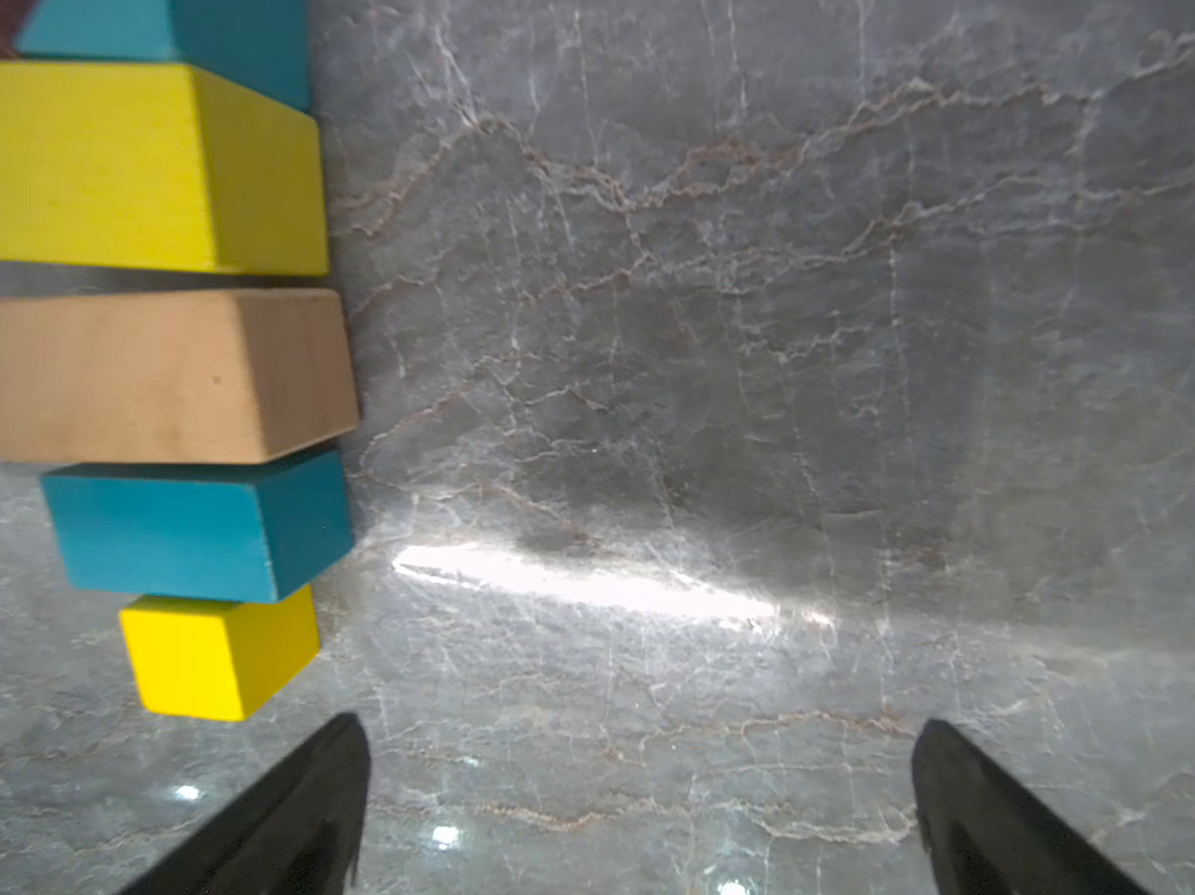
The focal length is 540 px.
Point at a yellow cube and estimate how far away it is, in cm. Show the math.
Location: (216, 655)
Opposite edges: (218, 601), (225, 720)
Span in pixels = √((225 - 218)² + (720 - 601)²) = 119 px
True span ≈ 2.7 cm
Depth = focal length × true span / span in pixels = 540 × 2.7 / 119 = 12.3 cm
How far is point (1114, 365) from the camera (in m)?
0.103
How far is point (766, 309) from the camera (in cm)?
10.9
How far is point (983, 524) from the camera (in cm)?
11.3
